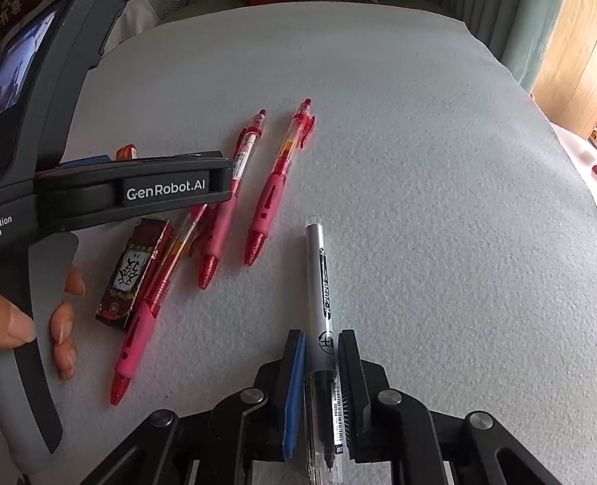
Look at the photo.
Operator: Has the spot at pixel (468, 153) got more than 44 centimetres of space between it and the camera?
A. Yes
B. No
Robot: B. No
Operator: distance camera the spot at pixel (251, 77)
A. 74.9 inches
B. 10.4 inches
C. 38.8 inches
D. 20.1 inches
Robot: B. 10.4 inches
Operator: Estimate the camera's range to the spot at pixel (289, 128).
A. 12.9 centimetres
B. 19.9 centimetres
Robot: B. 19.9 centimetres
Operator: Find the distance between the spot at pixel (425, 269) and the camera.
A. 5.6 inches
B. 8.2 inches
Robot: A. 5.6 inches
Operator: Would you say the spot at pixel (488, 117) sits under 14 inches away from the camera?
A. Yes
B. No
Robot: A. Yes
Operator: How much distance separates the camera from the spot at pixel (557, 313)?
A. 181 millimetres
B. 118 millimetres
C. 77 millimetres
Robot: B. 118 millimetres
